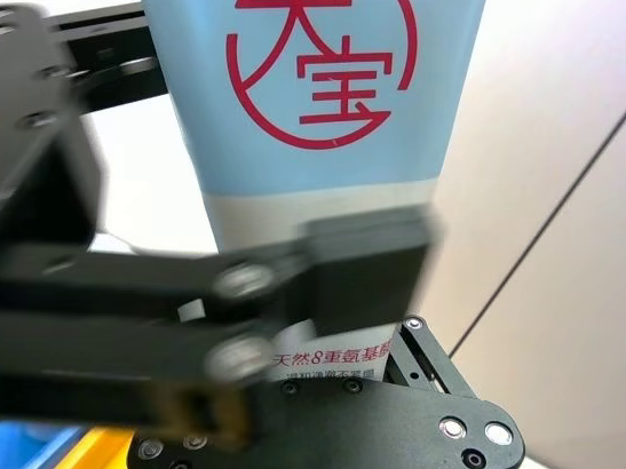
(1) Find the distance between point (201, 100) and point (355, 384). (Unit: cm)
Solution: 8.4 cm.
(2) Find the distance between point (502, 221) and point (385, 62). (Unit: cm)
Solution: 43.0 cm.
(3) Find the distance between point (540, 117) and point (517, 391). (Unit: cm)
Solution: 32.9 cm.
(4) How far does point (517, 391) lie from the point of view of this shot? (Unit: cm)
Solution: 55.0 cm.
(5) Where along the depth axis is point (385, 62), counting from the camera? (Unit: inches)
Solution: 3.1 in.
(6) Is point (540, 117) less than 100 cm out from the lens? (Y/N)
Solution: Y.
